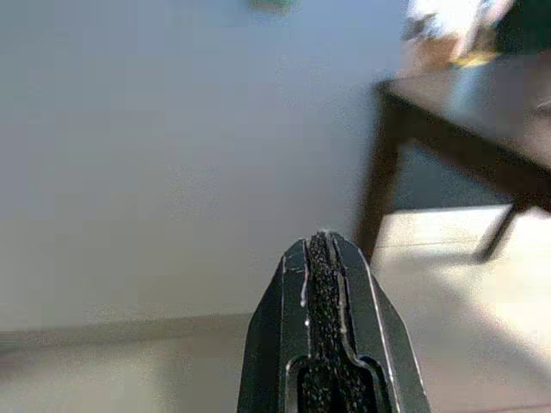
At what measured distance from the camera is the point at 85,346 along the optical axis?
92.3cm

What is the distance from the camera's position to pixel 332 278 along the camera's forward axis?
7.9cm

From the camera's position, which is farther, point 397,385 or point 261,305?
point 261,305

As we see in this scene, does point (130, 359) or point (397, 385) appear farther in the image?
point (130, 359)

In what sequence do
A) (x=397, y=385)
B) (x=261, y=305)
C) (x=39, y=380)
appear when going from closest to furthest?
(x=397, y=385)
(x=261, y=305)
(x=39, y=380)

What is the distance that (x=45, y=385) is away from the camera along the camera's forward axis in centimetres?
84.0

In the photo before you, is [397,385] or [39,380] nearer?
[397,385]

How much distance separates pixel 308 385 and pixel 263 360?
0.010 meters

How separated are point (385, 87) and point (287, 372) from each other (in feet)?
1.938

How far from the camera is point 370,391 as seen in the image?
60 millimetres

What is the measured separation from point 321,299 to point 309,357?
0.50 inches

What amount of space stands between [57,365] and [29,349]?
0.282ft

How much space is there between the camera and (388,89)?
0.575 meters

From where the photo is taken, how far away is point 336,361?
0.214 ft

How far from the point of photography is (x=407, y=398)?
0.194ft

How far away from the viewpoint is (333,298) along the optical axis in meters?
0.075

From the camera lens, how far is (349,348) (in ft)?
0.215

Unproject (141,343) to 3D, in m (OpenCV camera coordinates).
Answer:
(-0.359, 0.358, 0.933)

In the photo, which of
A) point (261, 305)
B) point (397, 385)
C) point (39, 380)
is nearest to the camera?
point (397, 385)

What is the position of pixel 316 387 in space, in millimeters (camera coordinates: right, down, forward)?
(7, 32, 63)

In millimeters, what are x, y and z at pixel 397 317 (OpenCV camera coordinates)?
(24, 22, 71)

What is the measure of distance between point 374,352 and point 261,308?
2.8 cm
